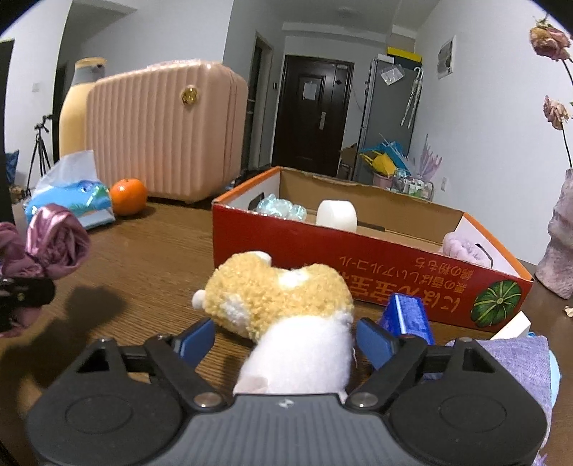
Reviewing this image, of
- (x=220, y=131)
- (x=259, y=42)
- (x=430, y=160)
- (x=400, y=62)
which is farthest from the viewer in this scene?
(x=259, y=42)

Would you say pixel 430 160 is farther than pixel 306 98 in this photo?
No

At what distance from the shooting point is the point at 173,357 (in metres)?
0.075

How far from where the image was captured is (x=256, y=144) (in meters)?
3.719

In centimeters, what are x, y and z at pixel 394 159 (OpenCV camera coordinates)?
(97.7, -90.4, 217.9)

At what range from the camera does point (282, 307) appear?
152 millimetres

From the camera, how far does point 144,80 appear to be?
30.7cm

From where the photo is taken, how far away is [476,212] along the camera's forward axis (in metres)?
1.066

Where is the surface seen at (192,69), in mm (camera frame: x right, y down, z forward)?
(-137, -273, 297)

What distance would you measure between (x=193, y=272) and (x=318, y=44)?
15.780ft

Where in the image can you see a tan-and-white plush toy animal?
[283, 305]

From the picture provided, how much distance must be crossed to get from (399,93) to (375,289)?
2892 mm

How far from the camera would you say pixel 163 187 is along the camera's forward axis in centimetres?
39.3

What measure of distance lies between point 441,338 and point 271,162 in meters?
4.804

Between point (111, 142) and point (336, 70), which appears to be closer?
point (111, 142)

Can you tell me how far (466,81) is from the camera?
3.680 feet

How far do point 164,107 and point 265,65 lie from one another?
3938 millimetres

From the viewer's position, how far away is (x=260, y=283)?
0.532ft
